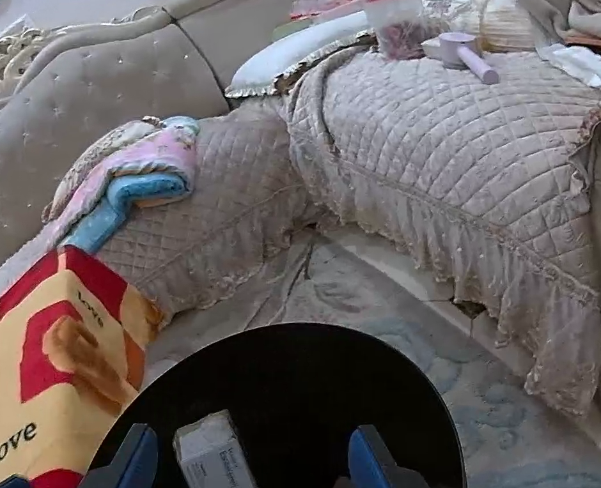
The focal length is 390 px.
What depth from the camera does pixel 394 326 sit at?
810mm

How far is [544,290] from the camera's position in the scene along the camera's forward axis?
0.469 meters

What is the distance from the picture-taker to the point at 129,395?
329 millimetres

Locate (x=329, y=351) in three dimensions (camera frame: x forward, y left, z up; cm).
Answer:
(21.2, -1.7, -5.9)

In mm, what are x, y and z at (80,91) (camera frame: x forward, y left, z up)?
(1302, 817, 651)

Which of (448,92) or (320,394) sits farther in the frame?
(448,92)

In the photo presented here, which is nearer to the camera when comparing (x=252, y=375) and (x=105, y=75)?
(x=252, y=375)

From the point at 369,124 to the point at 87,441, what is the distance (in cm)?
73.4

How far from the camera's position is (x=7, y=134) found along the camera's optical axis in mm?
1220

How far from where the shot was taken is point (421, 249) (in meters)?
0.793

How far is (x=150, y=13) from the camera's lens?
57.32 inches

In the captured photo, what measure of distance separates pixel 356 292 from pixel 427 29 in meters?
0.710

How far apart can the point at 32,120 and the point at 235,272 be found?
1.039 meters

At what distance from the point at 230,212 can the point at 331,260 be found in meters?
0.306

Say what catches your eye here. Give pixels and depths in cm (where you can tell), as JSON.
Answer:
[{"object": "black round trash bin", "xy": [296, 366], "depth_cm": 22.6}, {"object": "white carton box", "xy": [217, 473]}]

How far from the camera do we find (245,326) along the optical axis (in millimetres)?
1000

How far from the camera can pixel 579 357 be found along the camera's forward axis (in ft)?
1.412

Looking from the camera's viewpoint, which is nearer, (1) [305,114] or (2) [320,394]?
(2) [320,394]
